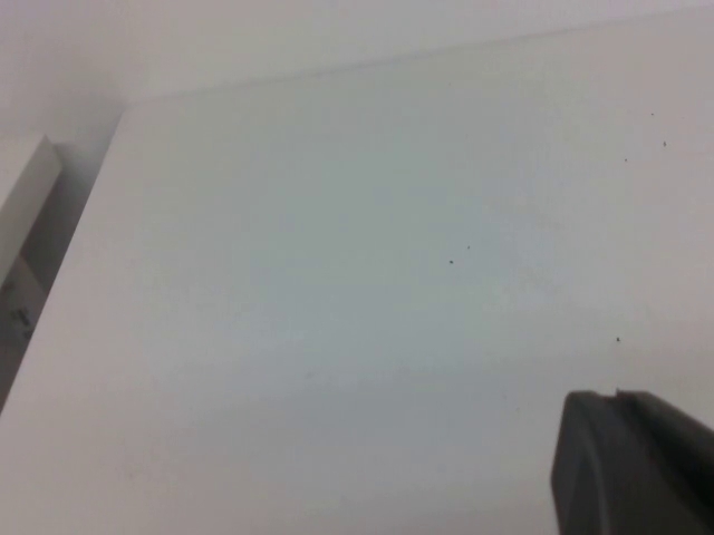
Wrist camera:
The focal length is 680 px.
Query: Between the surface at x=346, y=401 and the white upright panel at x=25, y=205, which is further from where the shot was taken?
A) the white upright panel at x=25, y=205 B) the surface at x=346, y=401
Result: A) the white upright panel at x=25, y=205
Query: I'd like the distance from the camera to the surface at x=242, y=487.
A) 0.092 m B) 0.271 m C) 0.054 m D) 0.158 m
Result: B) 0.271 m
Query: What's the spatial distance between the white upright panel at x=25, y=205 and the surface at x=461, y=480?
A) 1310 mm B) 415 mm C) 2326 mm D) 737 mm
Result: B) 415 mm
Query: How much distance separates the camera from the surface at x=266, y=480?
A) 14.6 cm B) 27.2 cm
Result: B) 27.2 cm
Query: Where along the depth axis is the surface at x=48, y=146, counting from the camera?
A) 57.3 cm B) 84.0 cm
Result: A) 57.3 cm
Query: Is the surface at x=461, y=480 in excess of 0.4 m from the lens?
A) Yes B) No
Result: B) No
